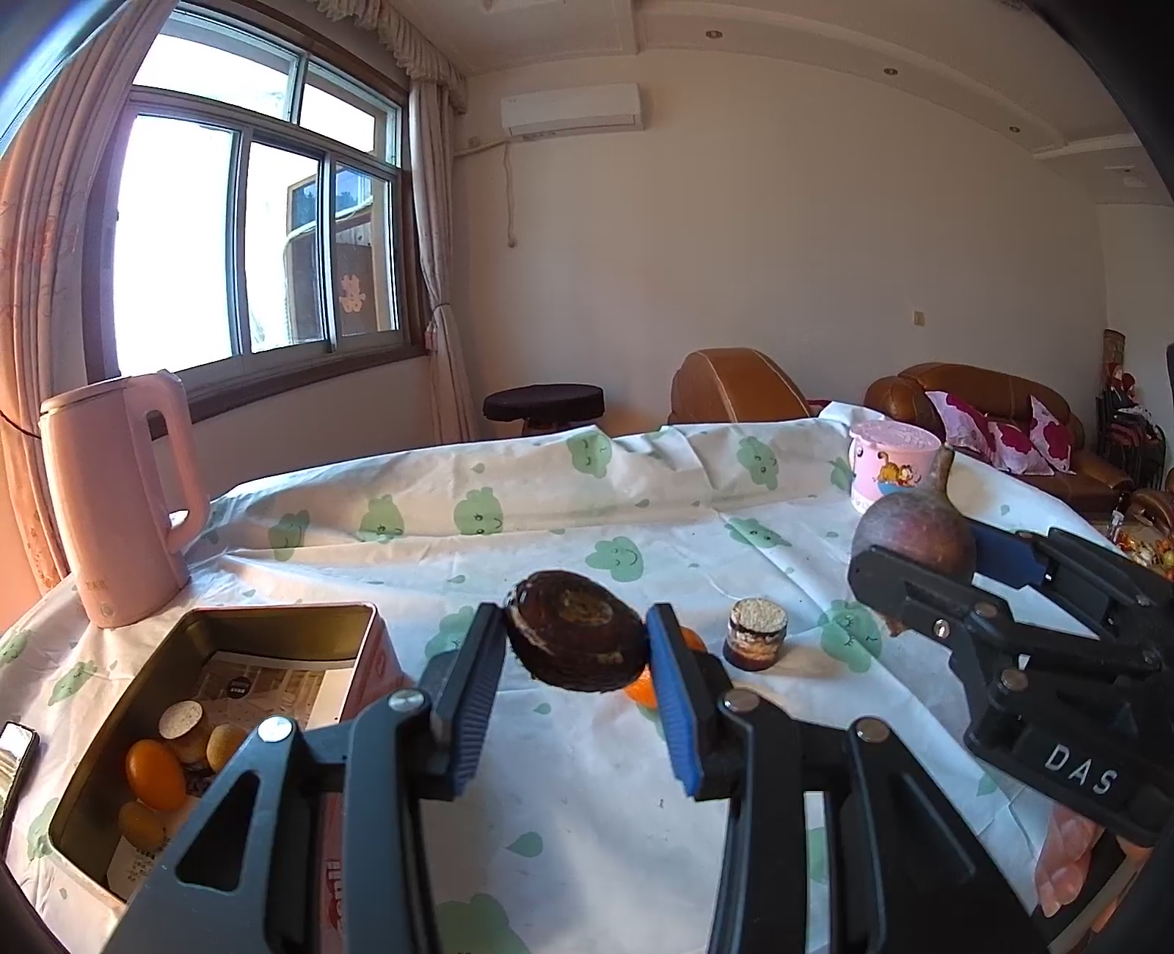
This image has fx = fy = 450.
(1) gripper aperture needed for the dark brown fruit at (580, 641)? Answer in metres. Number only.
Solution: 0.039
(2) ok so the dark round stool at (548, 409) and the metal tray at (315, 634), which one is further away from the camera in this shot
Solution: dark round stool
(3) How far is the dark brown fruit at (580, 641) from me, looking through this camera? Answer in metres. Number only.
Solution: 0.107
